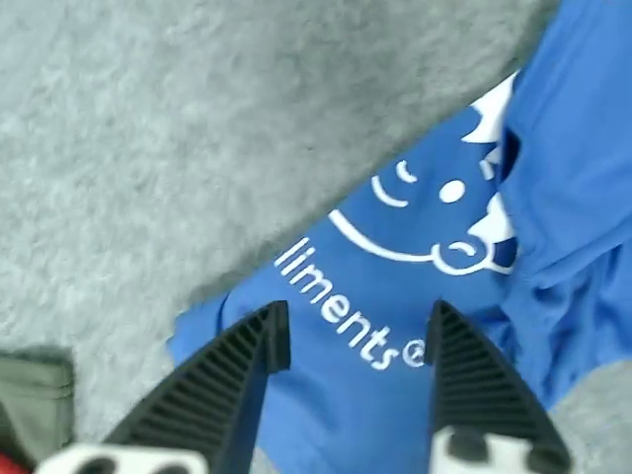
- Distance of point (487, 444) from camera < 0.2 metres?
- Yep
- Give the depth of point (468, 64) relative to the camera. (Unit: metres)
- Approx. 0.211 metres
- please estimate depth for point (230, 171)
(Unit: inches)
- Approx. 8.8 inches
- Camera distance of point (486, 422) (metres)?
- Approx. 0.081 metres
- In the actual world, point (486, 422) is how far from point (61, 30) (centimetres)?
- Approx. 24.5 centimetres
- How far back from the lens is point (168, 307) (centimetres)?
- Approx. 23.7 centimetres
